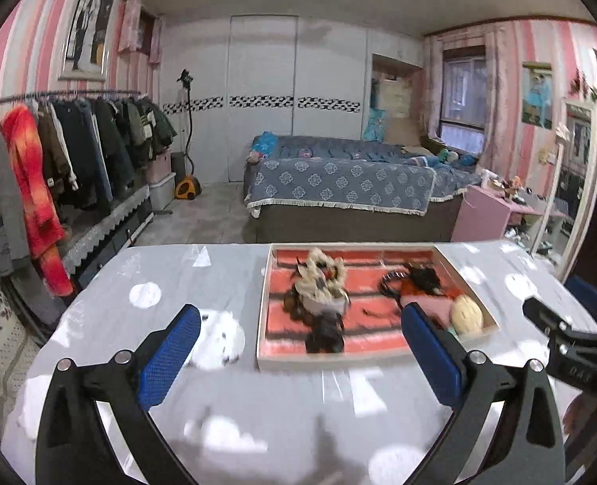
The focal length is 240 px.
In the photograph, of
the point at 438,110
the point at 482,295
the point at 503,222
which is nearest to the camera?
the point at 482,295

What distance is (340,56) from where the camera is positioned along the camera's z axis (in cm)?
269.2

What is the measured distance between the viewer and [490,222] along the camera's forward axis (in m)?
1.44

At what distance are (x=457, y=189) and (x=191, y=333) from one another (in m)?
2.12

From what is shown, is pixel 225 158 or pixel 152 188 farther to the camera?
pixel 225 158

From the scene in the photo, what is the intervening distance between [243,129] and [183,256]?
3156 mm

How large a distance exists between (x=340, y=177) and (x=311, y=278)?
4.324 feet

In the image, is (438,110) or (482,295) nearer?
(482,295)

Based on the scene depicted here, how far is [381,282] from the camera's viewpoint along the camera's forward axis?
1.291ft

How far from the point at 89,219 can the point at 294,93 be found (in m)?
2.91

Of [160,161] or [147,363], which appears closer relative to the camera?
[147,363]

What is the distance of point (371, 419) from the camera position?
0.649ft

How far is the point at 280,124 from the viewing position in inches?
123.77

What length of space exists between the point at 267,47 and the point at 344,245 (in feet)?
11.21

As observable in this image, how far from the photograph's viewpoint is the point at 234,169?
10.998ft

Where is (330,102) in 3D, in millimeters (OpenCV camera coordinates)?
(457, -1980, 3050)

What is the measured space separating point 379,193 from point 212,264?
1.44 metres

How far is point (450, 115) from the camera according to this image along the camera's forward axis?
2.74 meters

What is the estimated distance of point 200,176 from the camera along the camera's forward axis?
130.26 inches

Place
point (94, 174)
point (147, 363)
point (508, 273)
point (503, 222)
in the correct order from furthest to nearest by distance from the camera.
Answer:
point (503, 222) → point (94, 174) → point (508, 273) → point (147, 363)

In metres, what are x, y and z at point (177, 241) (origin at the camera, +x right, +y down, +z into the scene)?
(-1.055, -0.002, 1.956)

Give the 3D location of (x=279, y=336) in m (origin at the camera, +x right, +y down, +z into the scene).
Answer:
(-0.024, 0.121, 0.300)

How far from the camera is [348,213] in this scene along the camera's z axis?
5.478 ft
